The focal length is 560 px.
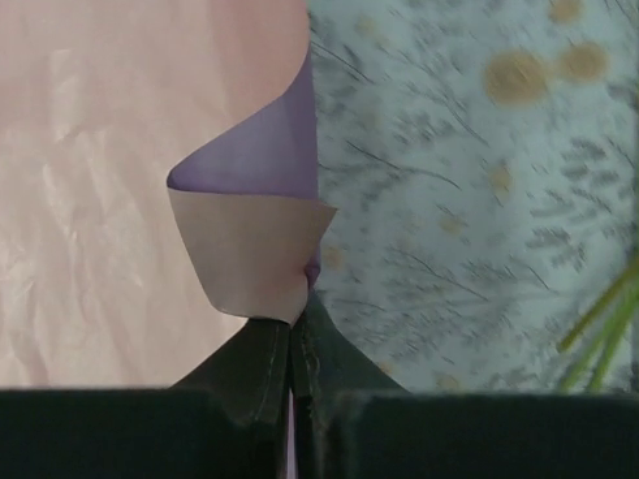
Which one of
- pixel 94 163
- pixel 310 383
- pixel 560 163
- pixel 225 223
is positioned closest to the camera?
pixel 310 383

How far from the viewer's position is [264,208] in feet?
0.377

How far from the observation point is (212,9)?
0.908 ft

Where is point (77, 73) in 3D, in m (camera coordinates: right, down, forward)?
(-0.133, -0.091, 0.301)

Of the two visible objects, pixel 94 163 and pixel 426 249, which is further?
pixel 426 249

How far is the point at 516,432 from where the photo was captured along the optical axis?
3.3cm

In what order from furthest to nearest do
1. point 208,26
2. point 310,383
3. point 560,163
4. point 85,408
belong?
point 560,163
point 208,26
point 310,383
point 85,408

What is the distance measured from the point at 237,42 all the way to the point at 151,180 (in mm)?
86

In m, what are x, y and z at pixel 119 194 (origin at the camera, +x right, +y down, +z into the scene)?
(-0.111, -0.025, 0.305)

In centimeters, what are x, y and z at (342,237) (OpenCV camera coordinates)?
(1.5, -0.1, 36.8)

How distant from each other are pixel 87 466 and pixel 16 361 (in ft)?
1.115

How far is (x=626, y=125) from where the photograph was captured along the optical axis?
1.123ft

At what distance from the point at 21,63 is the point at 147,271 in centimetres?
13.8

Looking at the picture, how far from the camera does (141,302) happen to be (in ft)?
0.995

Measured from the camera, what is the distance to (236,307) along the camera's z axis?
11.8 centimetres

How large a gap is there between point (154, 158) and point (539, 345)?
0.244 meters

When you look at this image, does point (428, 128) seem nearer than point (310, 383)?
No

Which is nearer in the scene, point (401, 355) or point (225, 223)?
point (225, 223)

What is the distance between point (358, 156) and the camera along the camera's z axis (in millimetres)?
374

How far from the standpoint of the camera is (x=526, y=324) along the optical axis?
0.338 meters

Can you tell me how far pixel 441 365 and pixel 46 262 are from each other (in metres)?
0.241

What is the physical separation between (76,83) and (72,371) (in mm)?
162

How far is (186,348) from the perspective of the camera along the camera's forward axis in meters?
0.297
